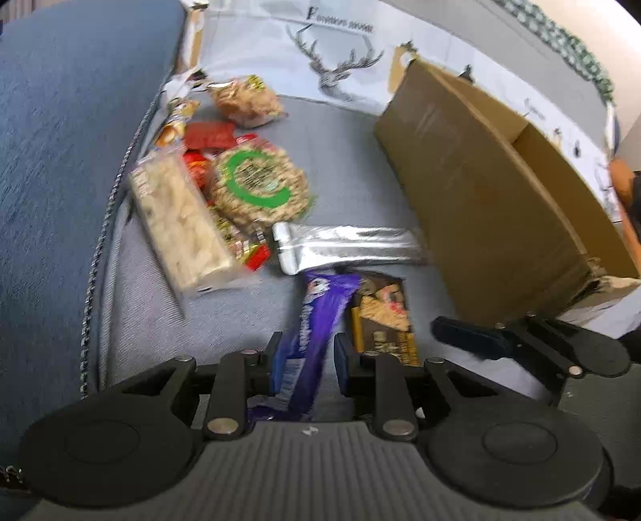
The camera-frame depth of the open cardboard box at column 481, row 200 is 22 cm.
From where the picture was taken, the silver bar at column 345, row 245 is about 23 cm away.
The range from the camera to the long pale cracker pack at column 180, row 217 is 18 cm.
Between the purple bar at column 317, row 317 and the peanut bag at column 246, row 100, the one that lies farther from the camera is the peanut bag.
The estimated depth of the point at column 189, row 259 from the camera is 17 cm.
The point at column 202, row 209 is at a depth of 19 cm.
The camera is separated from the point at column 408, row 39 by 45 cm.
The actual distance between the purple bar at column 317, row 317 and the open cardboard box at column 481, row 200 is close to 18 cm.
